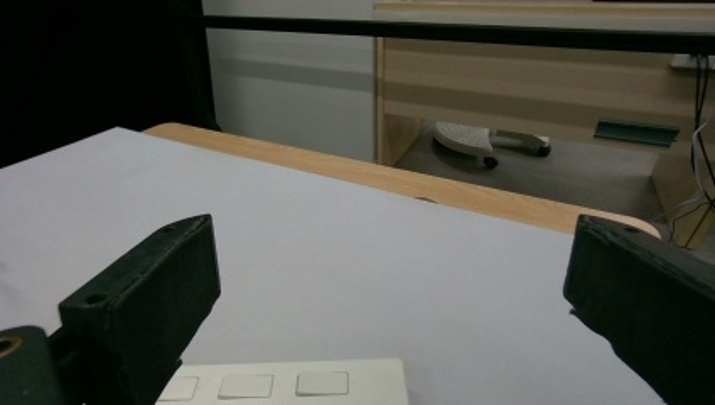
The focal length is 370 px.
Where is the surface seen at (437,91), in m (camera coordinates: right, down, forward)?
(0.309, -0.422, 1.403)

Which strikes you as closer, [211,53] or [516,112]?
[516,112]

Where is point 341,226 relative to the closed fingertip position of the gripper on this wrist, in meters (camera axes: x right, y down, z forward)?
(-0.025, 0.019, 0.268)

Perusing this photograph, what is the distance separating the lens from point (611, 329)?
0.254ft

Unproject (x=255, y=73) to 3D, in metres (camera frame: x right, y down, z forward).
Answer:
(-0.466, -0.591, 1.680)

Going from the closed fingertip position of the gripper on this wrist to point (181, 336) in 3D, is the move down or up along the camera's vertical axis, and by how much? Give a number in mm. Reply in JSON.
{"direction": "down", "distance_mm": 22}

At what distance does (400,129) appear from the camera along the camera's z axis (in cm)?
174.9

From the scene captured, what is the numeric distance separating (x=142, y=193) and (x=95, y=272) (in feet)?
0.467

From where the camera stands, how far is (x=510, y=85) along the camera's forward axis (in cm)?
127.8

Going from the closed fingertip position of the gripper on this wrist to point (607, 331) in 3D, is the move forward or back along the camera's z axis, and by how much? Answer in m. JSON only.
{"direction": "back", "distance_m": 0.034}

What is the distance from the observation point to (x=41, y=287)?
0.315 metres

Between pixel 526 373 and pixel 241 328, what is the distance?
0.201 meters

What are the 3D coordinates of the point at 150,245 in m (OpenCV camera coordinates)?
(-0.043, 0.009, 0.076)

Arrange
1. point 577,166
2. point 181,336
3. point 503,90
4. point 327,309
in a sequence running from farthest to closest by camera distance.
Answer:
point 577,166 → point 503,90 → point 327,309 → point 181,336

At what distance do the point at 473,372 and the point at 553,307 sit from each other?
9.4cm

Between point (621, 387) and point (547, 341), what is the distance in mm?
47

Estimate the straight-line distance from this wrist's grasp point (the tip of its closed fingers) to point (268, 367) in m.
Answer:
0.156

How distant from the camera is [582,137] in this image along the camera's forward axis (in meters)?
1.253

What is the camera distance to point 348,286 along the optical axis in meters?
0.309

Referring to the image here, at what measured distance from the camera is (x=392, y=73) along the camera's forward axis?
1.442 metres

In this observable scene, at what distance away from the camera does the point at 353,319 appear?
0.279 meters

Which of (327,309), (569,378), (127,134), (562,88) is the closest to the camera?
(569,378)

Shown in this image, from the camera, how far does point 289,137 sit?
5.807 ft

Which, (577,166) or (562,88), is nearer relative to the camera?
(562,88)

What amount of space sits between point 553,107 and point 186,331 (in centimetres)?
141.5

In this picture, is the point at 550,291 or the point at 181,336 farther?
the point at 550,291

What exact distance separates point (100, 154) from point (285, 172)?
30.2 centimetres
